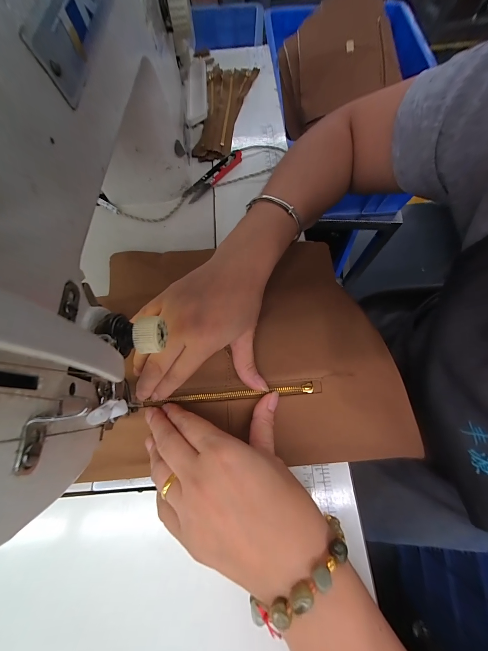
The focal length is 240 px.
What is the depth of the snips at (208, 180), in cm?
32.1
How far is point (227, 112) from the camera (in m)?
0.367
